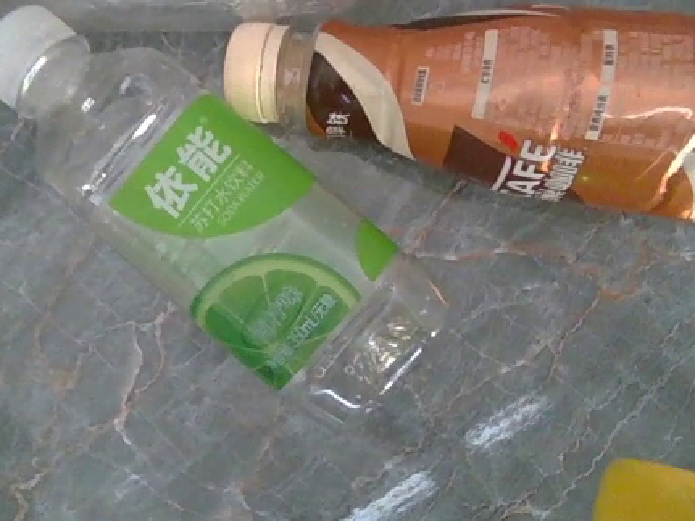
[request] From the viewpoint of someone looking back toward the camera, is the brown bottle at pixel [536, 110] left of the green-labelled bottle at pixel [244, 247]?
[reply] yes
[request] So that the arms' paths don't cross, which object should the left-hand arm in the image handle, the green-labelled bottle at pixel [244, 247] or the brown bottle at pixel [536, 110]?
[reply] the green-labelled bottle
